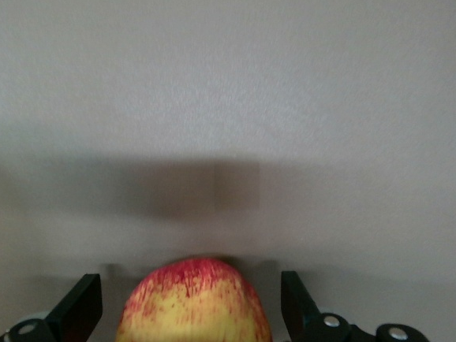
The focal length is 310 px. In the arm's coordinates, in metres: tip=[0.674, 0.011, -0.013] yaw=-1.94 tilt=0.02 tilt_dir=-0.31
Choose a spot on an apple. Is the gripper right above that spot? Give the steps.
Apple: pixel (195, 306)
Going straight down, the gripper lands at: (193, 279)
Offset right in the picture ≈ 0.003 m
Offset up in the picture ≈ 0.008 m (as if seen from straight overhead; perspective puts the point's pixel below the landing spot)
Picture right, in the arm's axes = (cos(yaw), sin(yaw)) = (cos(-1.94), sin(-1.94)) = (-0.361, -0.933)
Picture up, in the arm's axes = (-sin(yaw), cos(yaw)) = (0.933, -0.361)
Move = offset right × picture right + offset up × picture up = 0.003 × (-0.361, -0.933) + 0.008 × (0.933, -0.361) = (0.006, -0.006) m
Goal = tip + move = (0.674, 0.011) + (0.006, -0.006) = (0.680, 0.005) m
Length of the move = √(0.006² + (-0.006)²) = 0.008 m
Lined up (within 0.02 m)? 0.008 < 0.02, so yes
